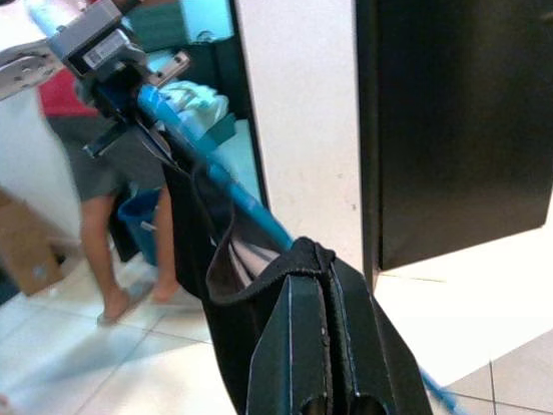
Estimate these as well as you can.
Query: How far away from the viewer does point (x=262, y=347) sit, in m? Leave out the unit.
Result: 0.073
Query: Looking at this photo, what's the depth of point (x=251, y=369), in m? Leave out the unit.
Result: 0.071
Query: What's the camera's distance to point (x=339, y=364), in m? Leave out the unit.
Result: 0.069
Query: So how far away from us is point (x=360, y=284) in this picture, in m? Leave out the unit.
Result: 0.088
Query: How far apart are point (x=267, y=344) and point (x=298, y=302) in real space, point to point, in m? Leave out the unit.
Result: 0.011
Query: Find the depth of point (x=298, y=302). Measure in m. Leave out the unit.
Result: 0.081
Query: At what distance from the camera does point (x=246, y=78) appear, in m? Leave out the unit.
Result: 1.166
